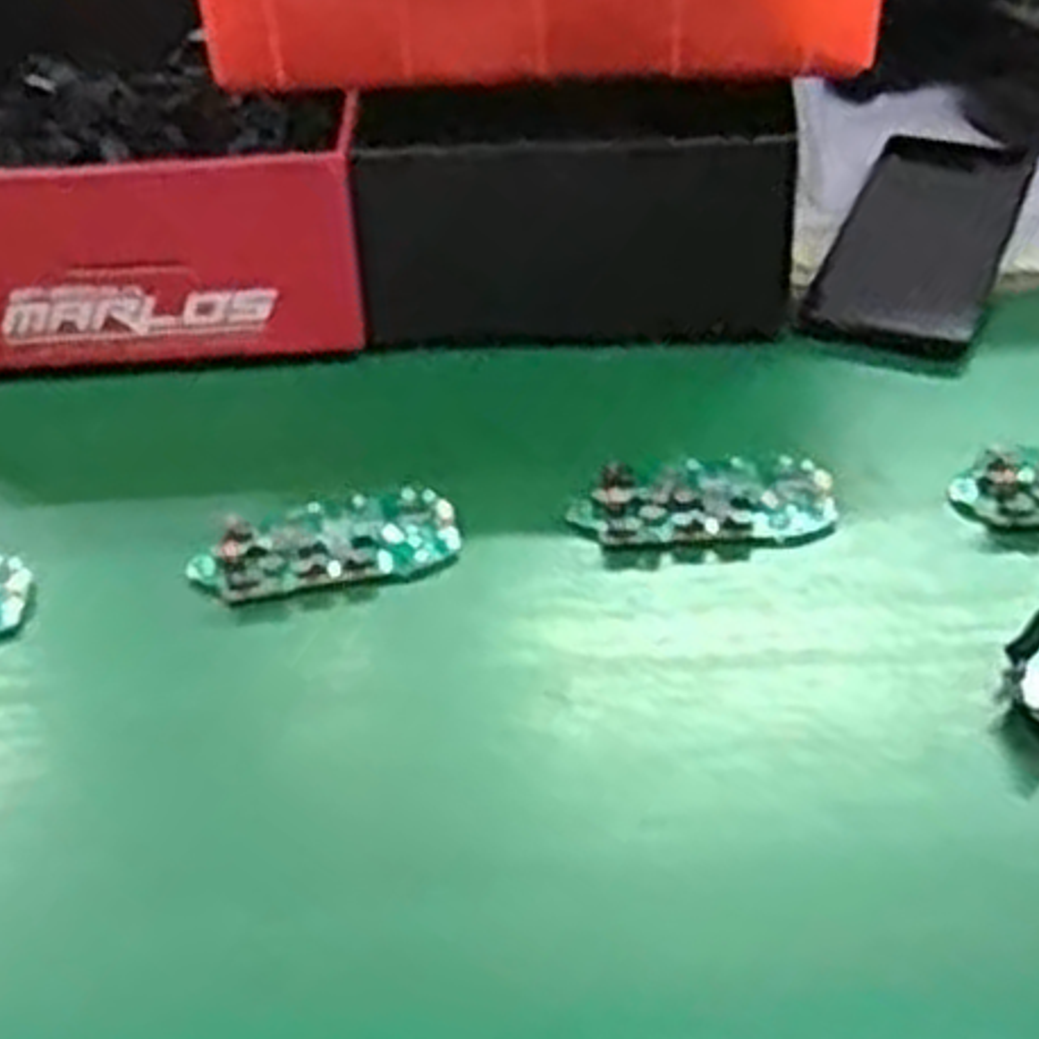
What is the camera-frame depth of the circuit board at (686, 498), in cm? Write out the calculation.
Edges: (567, 508), (838, 499)
Real size across the line of sight ≈ 10.3 cm
Size in pixels = √((838 − 567)² + (508 − 499)²) = 271 px
Focal length ≈ 1700 px
Depth = focal length × real size ÷ size in pixels = 1700 × 10.3 ÷ 271 = 64.6 cm
